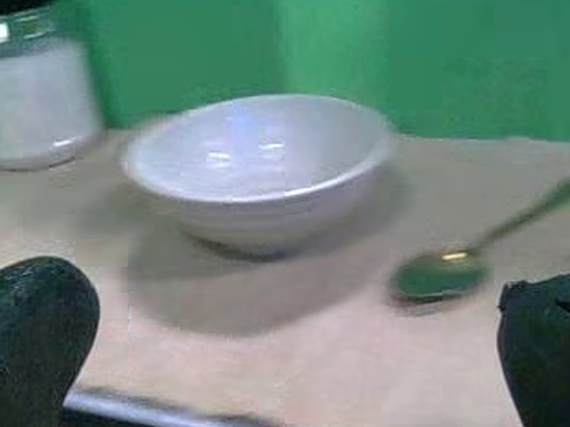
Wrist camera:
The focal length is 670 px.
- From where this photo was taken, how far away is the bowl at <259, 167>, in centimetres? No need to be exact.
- 47 cm
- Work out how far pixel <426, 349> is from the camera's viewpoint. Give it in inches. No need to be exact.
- 13 in
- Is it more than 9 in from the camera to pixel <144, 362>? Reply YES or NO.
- YES
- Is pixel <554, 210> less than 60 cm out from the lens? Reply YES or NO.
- YES
